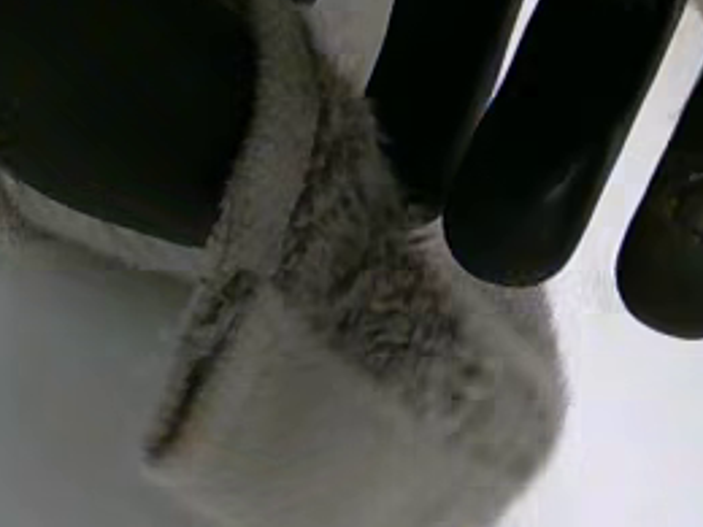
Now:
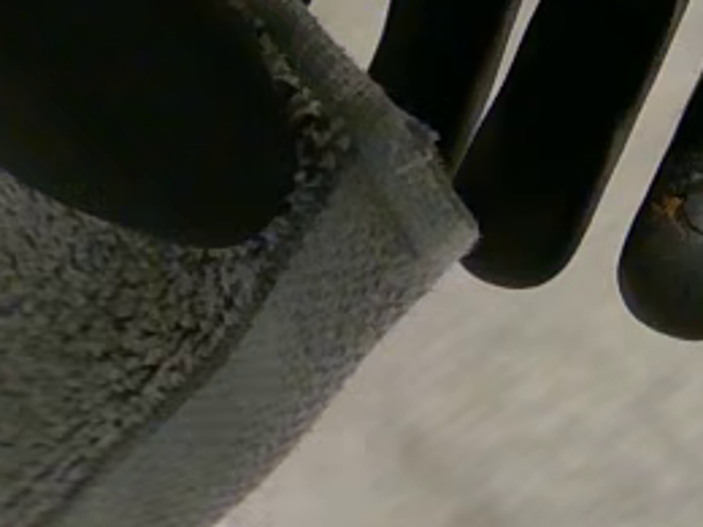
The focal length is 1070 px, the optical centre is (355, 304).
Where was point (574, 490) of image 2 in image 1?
out of view
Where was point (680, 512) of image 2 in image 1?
out of view
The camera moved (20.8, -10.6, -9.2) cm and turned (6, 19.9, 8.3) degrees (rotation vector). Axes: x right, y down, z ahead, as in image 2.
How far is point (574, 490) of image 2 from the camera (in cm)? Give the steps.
In image 1: out of view, so can't triangulate
Depth ≈ 72.0 cm
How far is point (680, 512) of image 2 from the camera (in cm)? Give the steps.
In image 1: out of view, so can't triangulate
Depth ≈ 70.1 cm
